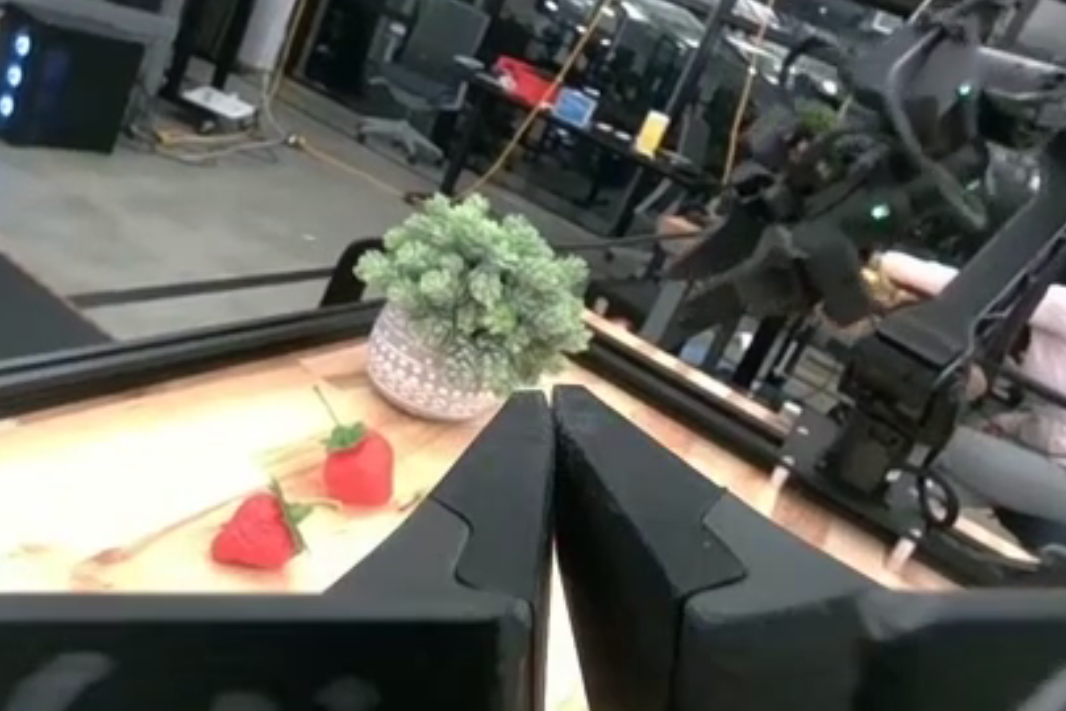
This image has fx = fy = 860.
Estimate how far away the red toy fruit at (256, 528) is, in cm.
37.3
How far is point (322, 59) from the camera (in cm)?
505.6
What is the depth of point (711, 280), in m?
0.569
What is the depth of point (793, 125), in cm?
54.4
